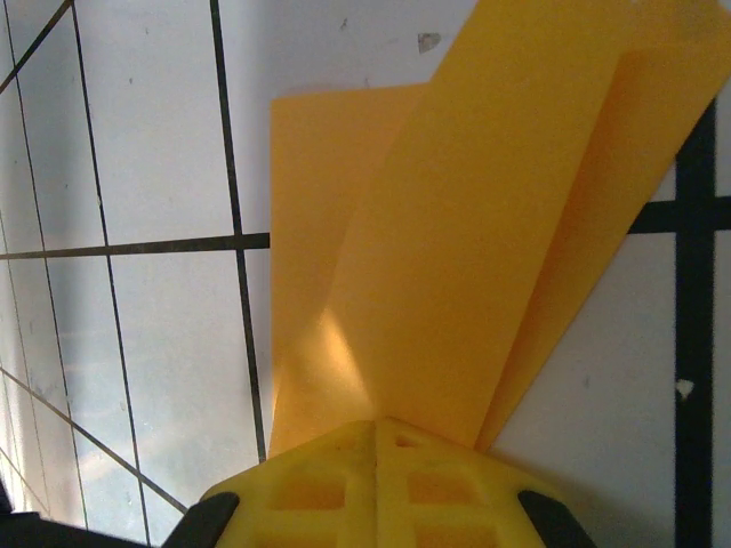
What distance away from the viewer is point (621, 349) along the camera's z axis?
2.45 inches

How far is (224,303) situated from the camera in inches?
5.14

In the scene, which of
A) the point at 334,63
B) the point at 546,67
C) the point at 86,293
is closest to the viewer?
the point at 546,67

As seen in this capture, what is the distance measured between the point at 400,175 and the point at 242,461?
0.338 ft

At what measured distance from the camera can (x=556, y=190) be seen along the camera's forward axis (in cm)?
6.3

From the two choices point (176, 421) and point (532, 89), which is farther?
point (176, 421)

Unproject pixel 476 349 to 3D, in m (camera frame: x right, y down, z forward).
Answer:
(0.019, 0.012, 0.075)

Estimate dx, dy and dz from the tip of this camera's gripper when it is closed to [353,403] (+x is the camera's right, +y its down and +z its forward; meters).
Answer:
(-0.005, -0.008, 0.003)

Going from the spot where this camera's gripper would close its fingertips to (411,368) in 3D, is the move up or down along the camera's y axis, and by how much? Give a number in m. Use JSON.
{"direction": "up", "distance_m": 0.018}

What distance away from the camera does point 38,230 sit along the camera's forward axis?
0.842ft

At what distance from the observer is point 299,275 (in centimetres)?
10.4

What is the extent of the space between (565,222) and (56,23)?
0.230m

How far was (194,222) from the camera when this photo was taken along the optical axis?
13.6 cm

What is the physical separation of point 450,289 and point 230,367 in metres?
0.083

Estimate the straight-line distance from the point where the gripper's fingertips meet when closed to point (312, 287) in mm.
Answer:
36

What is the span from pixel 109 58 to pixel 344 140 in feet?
0.413

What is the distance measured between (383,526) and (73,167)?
8.45 inches

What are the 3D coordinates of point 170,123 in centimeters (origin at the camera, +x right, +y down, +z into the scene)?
(-6.0, -4.8, 13.8)

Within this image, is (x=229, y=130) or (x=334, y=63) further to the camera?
(x=229, y=130)

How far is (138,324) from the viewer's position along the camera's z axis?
0.577 feet

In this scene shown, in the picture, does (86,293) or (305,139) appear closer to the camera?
(305,139)

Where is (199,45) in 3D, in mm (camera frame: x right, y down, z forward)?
(-45, -63, 121)

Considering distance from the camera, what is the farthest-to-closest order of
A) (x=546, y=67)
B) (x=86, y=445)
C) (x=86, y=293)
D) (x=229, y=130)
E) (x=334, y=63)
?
(x=86, y=445), (x=86, y=293), (x=229, y=130), (x=334, y=63), (x=546, y=67)

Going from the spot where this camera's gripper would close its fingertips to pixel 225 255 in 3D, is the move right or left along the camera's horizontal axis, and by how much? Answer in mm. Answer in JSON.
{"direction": "left", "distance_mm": 41}

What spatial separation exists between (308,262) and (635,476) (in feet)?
0.233

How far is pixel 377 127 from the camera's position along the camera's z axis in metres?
0.083

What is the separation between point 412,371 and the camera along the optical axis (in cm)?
8.3
